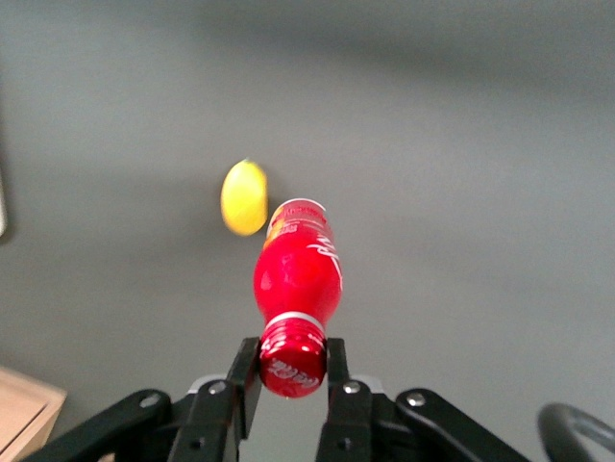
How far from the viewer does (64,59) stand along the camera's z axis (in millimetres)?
405

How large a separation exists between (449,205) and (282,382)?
382mm

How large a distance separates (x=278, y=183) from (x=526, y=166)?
305 mm

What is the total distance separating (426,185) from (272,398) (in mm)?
364

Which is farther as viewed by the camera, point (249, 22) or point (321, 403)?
point (321, 403)

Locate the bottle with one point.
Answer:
(296, 275)

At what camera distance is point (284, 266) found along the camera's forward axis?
177mm

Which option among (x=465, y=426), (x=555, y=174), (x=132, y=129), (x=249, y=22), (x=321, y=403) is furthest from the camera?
(x=321, y=403)

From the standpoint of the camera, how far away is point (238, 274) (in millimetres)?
478

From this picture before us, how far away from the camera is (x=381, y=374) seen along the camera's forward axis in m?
0.526

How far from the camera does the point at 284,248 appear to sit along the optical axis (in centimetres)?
18.6

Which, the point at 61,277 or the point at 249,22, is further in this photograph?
the point at 61,277

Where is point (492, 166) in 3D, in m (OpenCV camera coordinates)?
(0.221, -0.080, 0.450)

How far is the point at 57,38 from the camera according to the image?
1.312 feet

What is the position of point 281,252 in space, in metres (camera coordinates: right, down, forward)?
(-0.015, 0.010, 0.185)

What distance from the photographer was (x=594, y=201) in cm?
46.6

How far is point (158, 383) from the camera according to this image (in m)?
0.517

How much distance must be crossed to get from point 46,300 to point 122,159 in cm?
21.9
